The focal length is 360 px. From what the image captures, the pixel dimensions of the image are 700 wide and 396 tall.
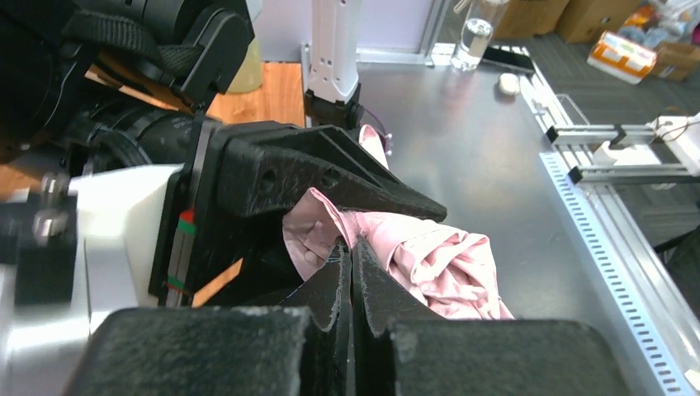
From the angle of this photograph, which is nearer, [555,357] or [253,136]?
[555,357]

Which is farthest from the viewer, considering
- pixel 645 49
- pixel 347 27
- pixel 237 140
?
pixel 645 49

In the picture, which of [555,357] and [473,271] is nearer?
[555,357]

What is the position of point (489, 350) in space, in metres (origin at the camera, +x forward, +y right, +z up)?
(0.032, 0.012, -0.014)

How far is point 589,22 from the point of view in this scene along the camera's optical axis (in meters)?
2.522

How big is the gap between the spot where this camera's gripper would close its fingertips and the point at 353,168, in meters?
0.041

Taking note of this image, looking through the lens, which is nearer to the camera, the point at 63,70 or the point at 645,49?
the point at 63,70

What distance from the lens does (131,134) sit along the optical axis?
154 millimetres

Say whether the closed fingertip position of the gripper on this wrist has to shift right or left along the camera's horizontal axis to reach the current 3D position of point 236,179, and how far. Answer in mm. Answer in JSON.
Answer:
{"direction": "left", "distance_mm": 36}

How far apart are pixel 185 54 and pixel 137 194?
0.099 metres

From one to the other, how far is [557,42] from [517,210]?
2572 mm

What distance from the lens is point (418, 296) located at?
0.127m

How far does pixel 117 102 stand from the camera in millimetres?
163

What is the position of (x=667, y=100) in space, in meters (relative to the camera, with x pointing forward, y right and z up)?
(2.369, 2.089, 0.682)

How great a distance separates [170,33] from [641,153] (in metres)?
0.952

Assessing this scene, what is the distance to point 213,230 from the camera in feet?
0.403

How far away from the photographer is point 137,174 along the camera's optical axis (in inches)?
4.33

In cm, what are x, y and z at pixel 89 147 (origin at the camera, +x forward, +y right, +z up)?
(15.5, -11.7, 2.4)

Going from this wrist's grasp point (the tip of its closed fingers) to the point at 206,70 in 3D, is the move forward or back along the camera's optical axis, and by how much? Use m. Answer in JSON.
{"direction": "forward", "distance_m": 0.033}

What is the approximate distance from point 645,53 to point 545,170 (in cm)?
251.7

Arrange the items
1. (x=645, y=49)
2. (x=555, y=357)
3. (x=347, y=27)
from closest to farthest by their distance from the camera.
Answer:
(x=555, y=357) < (x=347, y=27) < (x=645, y=49)

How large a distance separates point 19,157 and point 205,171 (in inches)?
4.60

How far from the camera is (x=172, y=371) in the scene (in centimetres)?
3.1

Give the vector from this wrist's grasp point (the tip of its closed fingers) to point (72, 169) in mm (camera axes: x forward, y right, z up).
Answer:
(11, -128, 32)

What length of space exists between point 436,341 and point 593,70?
306.5 cm

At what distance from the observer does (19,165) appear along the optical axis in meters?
0.165

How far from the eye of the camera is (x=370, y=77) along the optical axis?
0.792m
